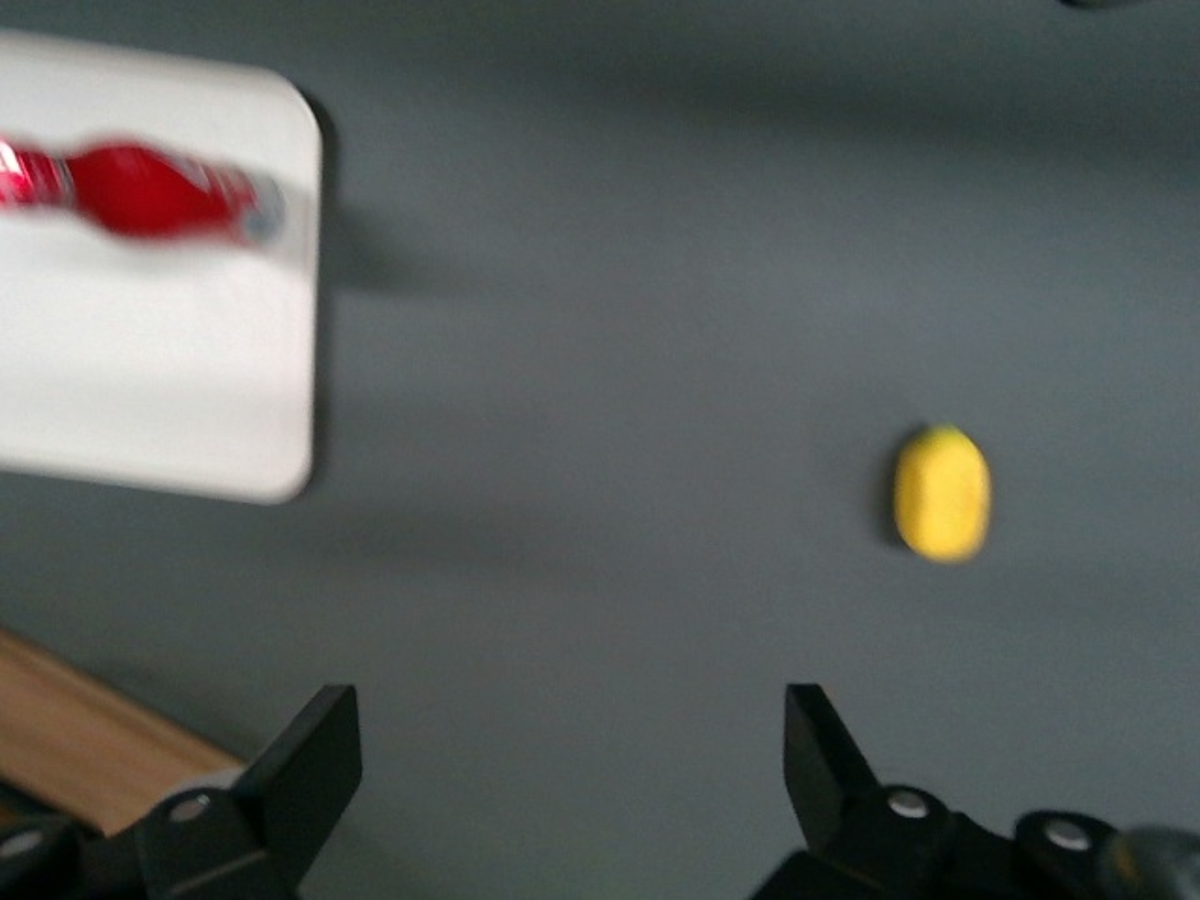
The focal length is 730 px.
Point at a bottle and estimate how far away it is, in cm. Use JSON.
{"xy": [134, 188], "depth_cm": 32.3}
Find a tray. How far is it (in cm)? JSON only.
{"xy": [152, 375], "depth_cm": 46.8}
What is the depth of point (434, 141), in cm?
43.6
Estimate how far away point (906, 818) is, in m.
0.092
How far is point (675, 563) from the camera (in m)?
0.506
